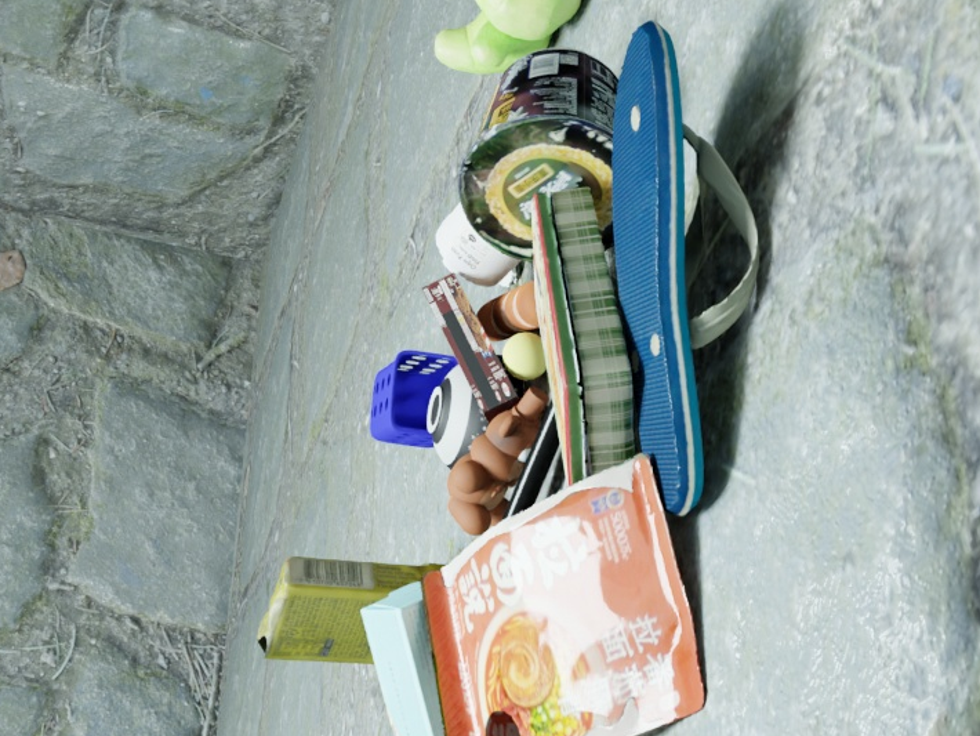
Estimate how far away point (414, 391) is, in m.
1.271
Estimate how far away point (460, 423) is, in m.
1.121
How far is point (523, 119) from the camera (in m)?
0.893
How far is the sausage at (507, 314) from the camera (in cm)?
109.3
